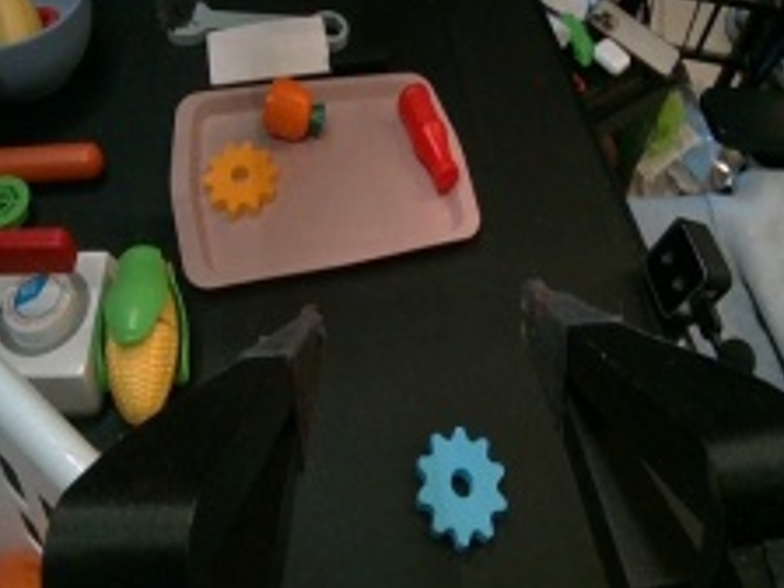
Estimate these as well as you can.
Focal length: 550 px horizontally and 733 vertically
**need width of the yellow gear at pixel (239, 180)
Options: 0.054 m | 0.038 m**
0.054 m

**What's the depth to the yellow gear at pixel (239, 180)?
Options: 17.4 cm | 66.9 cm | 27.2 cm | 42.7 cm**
42.7 cm

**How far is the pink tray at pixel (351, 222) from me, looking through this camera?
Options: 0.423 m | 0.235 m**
0.423 m

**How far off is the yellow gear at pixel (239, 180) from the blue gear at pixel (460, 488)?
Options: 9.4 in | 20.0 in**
9.4 in

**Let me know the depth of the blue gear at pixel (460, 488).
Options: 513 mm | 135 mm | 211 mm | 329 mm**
329 mm

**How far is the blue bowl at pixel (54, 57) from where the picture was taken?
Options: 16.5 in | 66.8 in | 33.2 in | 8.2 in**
16.5 in

